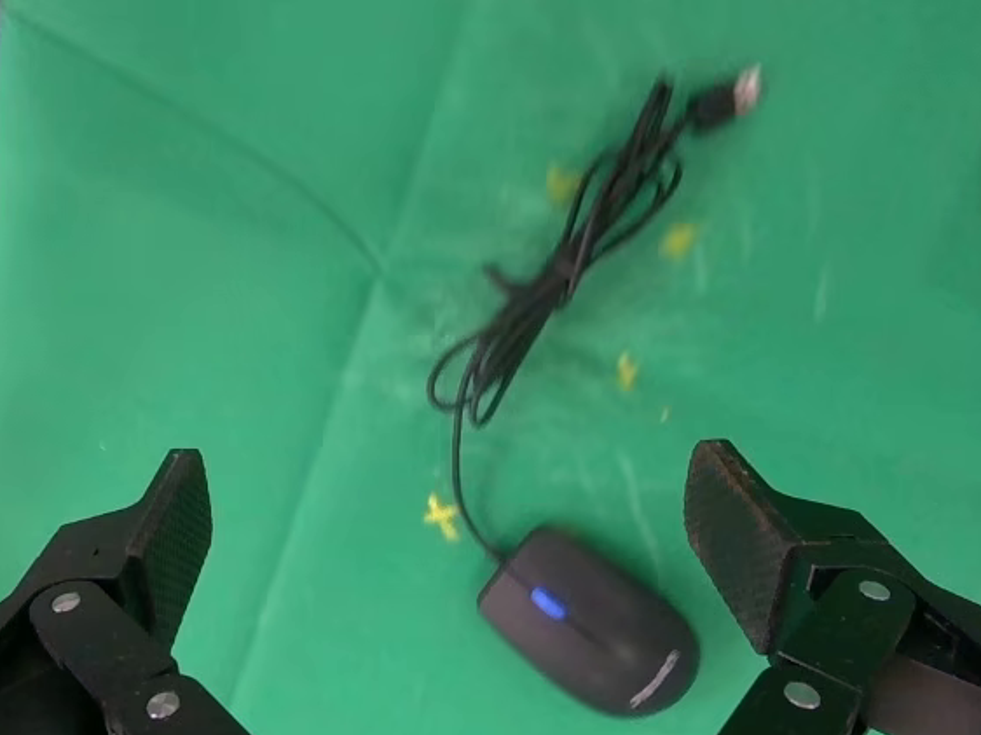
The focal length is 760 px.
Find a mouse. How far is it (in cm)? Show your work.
Location: (590, 620)
Opposite edges: (503, 561), (681, 696)
Apparent size = sqrt((681 - 503)^2 + (696 - 561)^2) = 223 px
True size: about 10.1 cm
Depth = focal length * true size / apparent size = 760 * 10.1 / 223 = 34.4 cm
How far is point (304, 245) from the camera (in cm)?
28.4
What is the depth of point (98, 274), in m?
0.279
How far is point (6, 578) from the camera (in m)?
0.307
